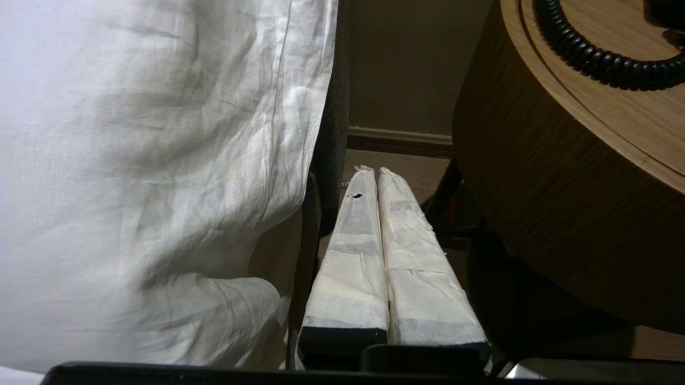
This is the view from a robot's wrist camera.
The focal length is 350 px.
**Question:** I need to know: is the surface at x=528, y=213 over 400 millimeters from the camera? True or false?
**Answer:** False.

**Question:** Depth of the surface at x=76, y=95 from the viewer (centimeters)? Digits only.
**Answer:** 13.6

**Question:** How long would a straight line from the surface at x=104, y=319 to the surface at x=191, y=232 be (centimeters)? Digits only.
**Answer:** 4.8

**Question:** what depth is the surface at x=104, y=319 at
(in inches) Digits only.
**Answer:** 5.4

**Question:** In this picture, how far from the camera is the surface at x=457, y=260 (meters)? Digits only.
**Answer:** 0.770

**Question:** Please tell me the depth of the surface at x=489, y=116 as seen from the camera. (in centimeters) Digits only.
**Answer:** 29.2

